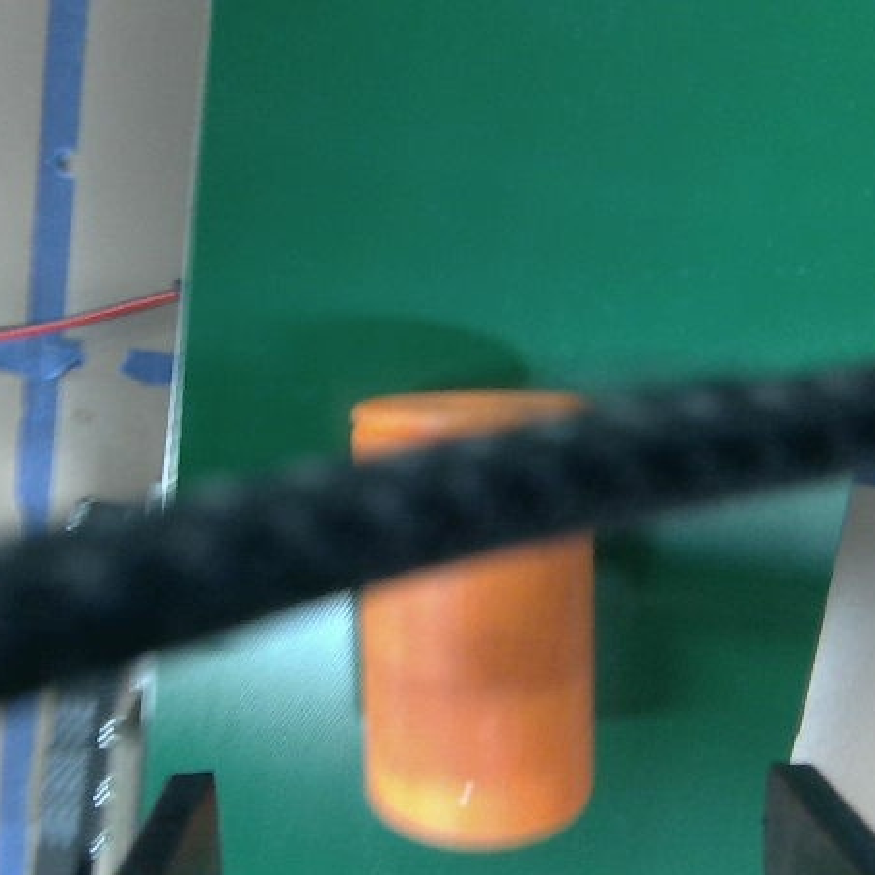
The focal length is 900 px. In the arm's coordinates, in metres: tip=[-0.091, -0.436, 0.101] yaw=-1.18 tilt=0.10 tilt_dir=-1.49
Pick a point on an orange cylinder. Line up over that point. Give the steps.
Orange cylinder: pixel (479, 642)
Going straight down, the gripper lands at: (475, 762)
Gap right in the picture ≈ 0.001 m
Gap up in the picture ≈ 0.023 m
Picture right, in the arm's axes = (cos(yaw), sin(yaw)) = (cos(-1.18), sin(-1.18)) = (0.381, -0.925)
Picture up, in the arm's axes = (-sin(yaw), cos(yaw)) = (0.925, 0.381)
Move = gap right * picture right + gap up * picture up = 0.001 * (0.381, -0.925) + 0.023 * (0.925, 0.381) = (0.022, 0.008) m
Goal = tip + move = (-0.091, -0.436) + (0.022, 0.008) = (-0.069, -0.428) m
Distance to move = sqrt(0.022^2 + 0.008^2) = 0.023 m
Already lined up (within 0.02 m)? 0.023 >= 0.02, so no
